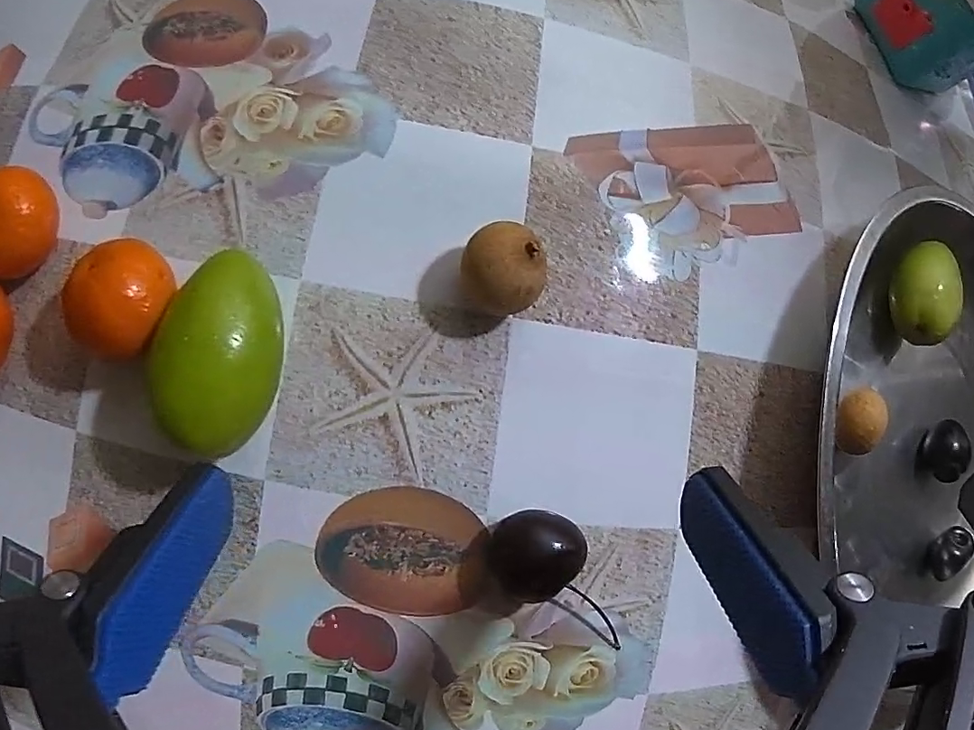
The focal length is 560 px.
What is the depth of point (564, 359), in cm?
17.0
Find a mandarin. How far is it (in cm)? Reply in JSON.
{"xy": [8, 214], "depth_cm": 12.9}
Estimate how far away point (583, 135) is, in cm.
18.8
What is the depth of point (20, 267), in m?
0.139
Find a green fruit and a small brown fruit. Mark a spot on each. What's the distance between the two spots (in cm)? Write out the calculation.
Green fruit: at (214, 361), depth ≈ 12.4 cm
Small brown fruit: at (505, 263), depth ≈ 15.0 cm
Gap in the image plane ≈ 7.6 cm
Depth gap = 15.0 - 12.4 = 2.6 cm
Distance = sqrt(gap in the image plane^2 + depth gap^2) = sqrt(7.6^2 + 2.6^2) = 8.0 cm
